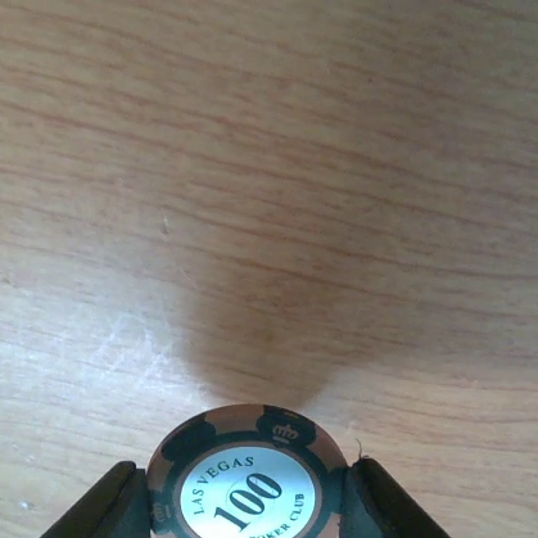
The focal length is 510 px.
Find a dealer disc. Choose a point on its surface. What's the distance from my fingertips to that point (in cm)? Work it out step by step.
Where the fingertips would meet: at (243, 485), depth ≈ 9.5 cm
Dealer disc: at (244, 480), depth ≈ 8.9 cm
Forward = object depth - fingertip depth = 8.9 - 9.5 = -0.6 cm
Right of the fingertips ≈ 0.0 cm
Down from the fingertips ≈ -0.3 cm
Straight-line distance = √(forward² + right² + down²) = √((-0.6)² + 0.0² + (-0.3)²) = 0.7 cm
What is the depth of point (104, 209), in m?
0.11
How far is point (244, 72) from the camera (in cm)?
9.7
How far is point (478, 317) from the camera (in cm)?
11.2
